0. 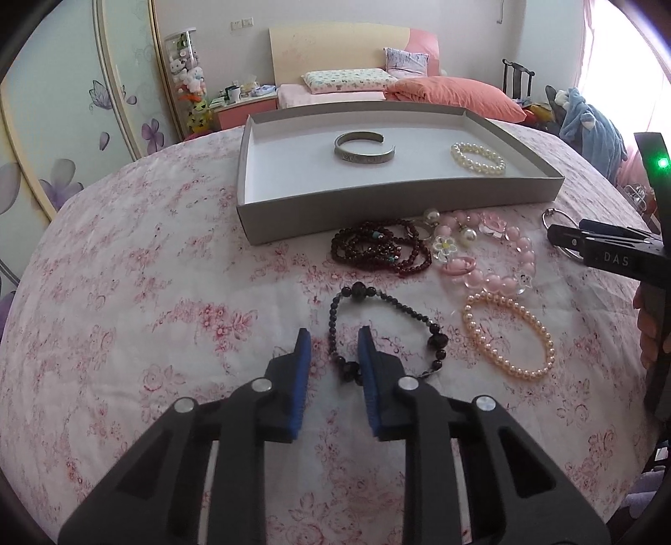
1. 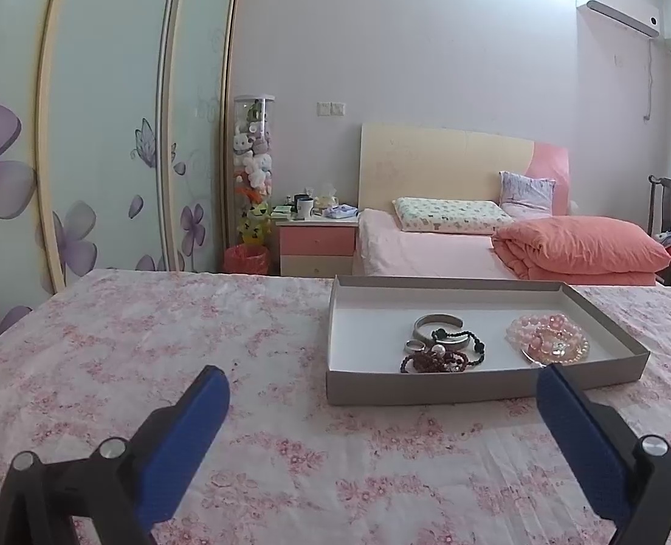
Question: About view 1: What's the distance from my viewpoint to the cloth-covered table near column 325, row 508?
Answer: 196 millimeters

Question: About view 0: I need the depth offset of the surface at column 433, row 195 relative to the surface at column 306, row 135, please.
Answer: -109 millimeters

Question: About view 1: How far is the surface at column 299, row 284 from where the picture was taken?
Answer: 529 millimeters

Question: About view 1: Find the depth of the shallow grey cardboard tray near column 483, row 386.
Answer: 277 millimeters

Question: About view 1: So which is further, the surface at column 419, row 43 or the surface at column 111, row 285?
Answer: The surface at column 419, row 43

